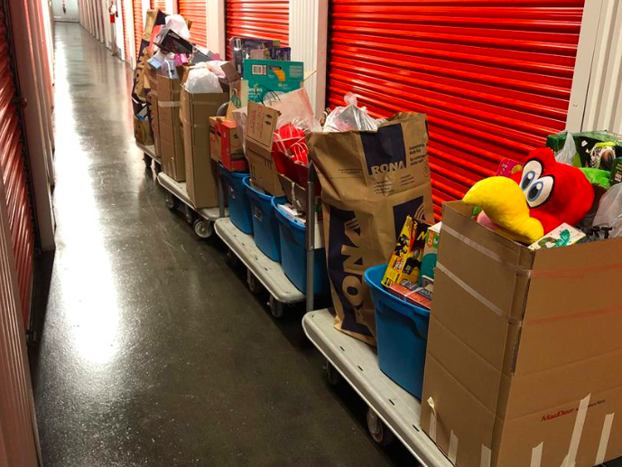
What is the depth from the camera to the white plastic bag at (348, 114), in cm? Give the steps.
Edges: (324, 121), (382, 121)
Real size across the line of sight: about 25.0 cm
Apparent size = 382 - 324 = 58 px
Focal length: about 560 px
Distance from the camera = focal length * real size / apparent size = 560 * 25.0 / 58 = 241.4 cm
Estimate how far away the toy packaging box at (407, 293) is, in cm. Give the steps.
Edges: (388, 287), (431, 303)
Real size across the line of sight: about 16.3 cm
Apparent size = sqrt((431 - 388)^2 + (303 - 287)^2) = 46 px
Distance from the camera = focal length * real size / apparent size = 560 * 16.3 / 46 = 198.4 cm
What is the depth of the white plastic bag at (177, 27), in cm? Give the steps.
Edges: (165, 19), (190, 34)
Real size across the line of sight: about 26.7 cm
Apparent size = sqrt((190 - 165)^2 + (34 - 19)^2) = 29 px
Distance from the camera = focal length * real size / apparent size = 560 * 26.7 / 29 = 515.6 cm
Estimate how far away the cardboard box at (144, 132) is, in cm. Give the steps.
Edges: (142, 116), (144, 146)
Real size across the line of sight: about 28.4 cm
Apparent size = sqrt((144 - 142)^2 + (146 - 116)^2) = 30 px
Distance from the camera = focal length * real size / apparent size = 560 * 28.4 / 30 = 530.1 cm
